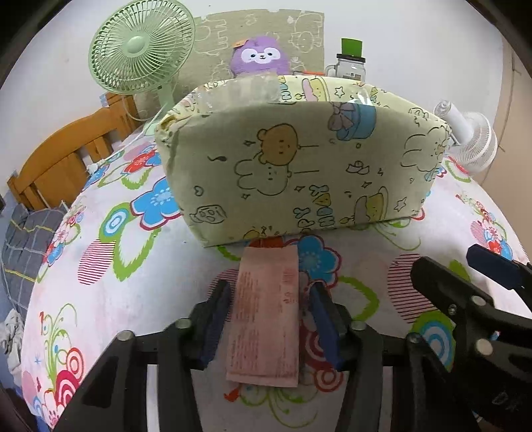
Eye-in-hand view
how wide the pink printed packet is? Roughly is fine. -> Roughly 42 mm.
